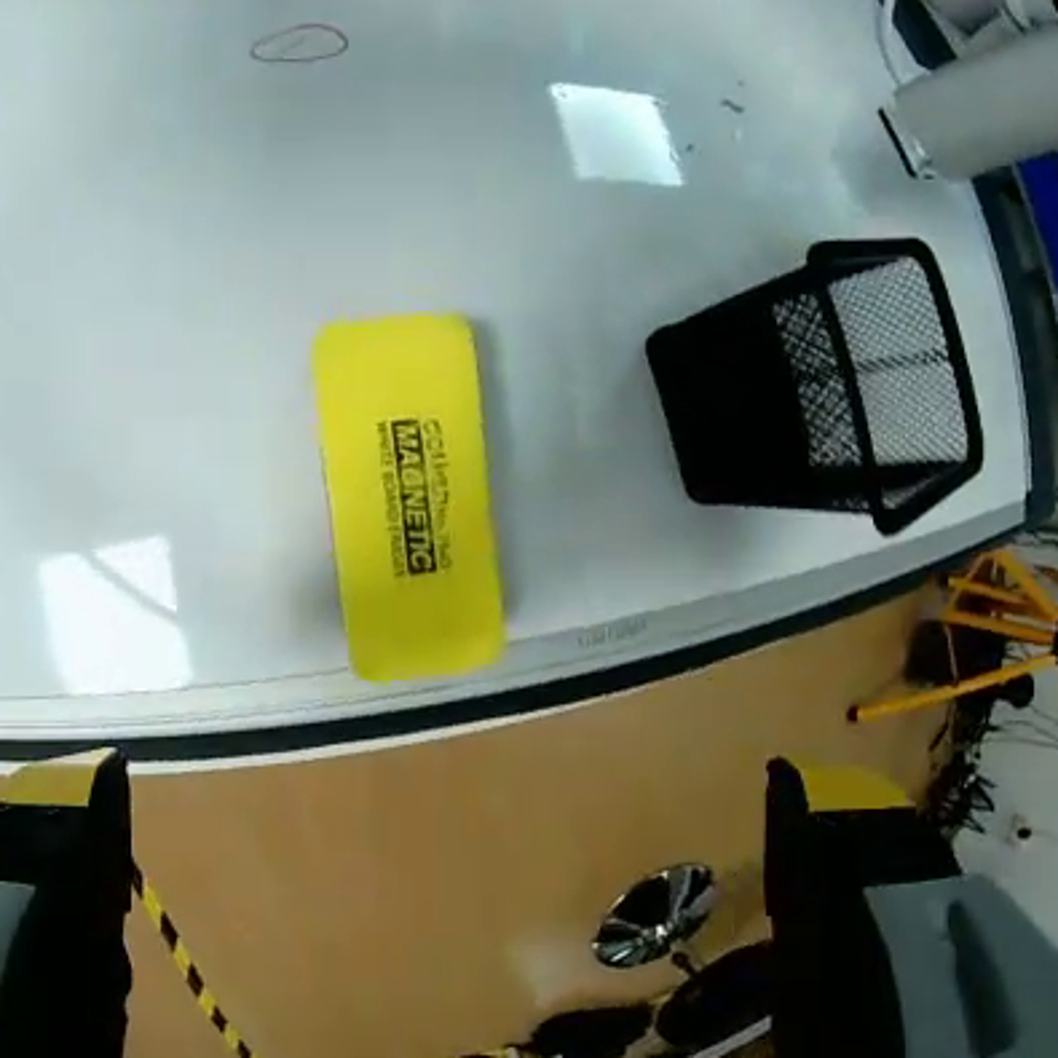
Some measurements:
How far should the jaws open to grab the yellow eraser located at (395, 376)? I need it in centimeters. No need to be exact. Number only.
5

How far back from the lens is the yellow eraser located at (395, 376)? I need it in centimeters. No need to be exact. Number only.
16

